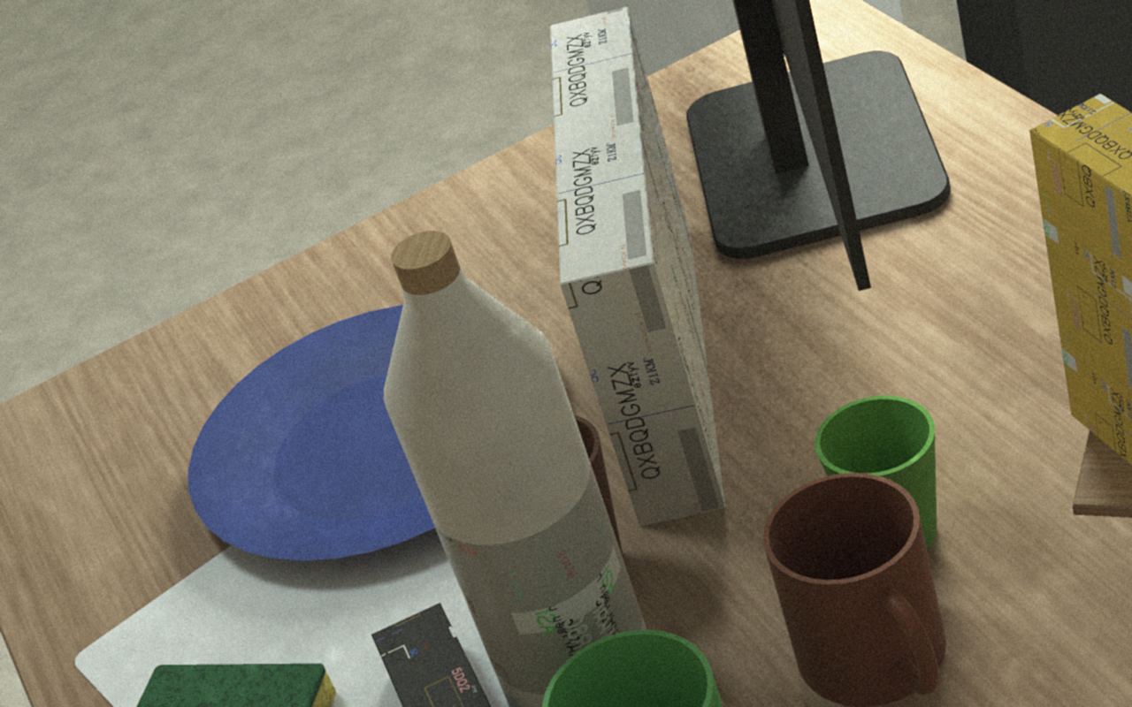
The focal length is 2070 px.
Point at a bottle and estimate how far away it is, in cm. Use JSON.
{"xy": [502, 473], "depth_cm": 102.3}
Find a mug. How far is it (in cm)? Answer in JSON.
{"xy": [866, 613], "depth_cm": 106.6}
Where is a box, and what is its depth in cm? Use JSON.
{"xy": [631, 269], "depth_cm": 114.8}
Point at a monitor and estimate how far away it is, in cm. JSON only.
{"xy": [778, 158], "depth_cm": 149.8}
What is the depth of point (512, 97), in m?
3.361
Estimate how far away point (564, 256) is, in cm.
117.2
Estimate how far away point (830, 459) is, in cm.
118.1
